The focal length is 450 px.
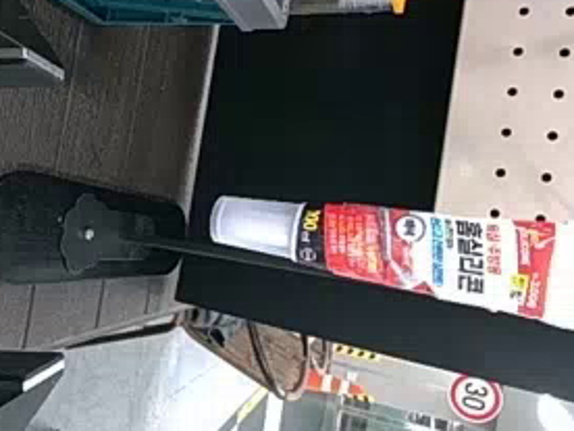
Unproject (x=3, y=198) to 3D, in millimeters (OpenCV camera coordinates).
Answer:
(-179, -11, 275)

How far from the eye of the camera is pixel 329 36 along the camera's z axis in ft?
1.50

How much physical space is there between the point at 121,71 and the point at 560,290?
1.155 ft

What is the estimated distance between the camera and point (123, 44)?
0.38 m

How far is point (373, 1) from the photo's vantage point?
0.28 meters

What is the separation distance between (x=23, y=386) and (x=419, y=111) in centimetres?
38.2

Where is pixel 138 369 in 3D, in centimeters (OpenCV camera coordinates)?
(-59.5, 61.5, 177.3)

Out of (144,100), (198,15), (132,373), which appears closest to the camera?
(198,15)

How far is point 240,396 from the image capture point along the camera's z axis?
3107 millimetres

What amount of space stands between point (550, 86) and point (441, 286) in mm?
177

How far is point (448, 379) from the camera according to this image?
13.611 ft

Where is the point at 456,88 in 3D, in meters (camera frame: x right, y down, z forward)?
(0.122, -0.091, 0.330)

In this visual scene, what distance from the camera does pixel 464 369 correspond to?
1.261ft

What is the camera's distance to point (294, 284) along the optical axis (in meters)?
0.45

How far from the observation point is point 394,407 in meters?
4.41

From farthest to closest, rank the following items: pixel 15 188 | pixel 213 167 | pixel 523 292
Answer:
pixel 213 167 > pixel 15 188 > pixel 523 292

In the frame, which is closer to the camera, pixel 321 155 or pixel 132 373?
pixel 321 155

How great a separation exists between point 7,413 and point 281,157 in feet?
1.24

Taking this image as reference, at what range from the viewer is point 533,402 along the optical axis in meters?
3.94

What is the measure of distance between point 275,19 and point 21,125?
180 mm

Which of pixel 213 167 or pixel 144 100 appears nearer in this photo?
pixel 144 100

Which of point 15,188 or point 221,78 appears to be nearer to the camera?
point 15,188

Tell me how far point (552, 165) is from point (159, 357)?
1883 mm
